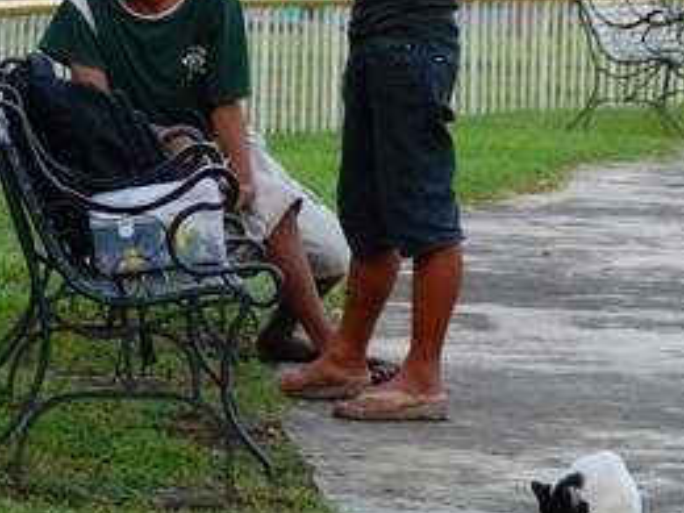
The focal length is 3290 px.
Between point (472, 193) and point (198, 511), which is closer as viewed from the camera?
point (198, 511)

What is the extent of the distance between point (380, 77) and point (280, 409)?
985 millimetres

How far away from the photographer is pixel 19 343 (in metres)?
8.79

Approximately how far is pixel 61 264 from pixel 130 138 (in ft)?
1.84

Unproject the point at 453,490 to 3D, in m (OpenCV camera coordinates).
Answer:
(0.28, 0.58, 8.23)

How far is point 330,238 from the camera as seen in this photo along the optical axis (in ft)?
33.2

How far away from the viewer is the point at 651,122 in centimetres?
2153

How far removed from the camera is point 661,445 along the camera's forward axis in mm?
9061

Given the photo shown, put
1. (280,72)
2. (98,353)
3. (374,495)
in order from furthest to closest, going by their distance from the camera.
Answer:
(280,72) > (98,353) > (374,495)

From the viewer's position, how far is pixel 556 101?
22.3 metres

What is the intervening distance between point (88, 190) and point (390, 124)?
4.04 ft

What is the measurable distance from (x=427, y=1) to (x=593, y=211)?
688 centimetres

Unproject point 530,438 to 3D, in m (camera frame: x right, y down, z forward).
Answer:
(0.52, 0.50, 9.12)

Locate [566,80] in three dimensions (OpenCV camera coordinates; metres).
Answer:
(1.53, -1.20, 22.37)

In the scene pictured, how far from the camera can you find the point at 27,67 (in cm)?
845

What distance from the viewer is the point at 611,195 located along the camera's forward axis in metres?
16.8

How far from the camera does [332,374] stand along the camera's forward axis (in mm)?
9493

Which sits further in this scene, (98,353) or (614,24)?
(614,24)

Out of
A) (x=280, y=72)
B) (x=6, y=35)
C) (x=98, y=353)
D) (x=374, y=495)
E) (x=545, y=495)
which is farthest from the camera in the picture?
(x=280, y=72)

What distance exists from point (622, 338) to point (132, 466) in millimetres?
3542

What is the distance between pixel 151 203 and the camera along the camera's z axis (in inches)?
319

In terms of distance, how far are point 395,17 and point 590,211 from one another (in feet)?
22.6
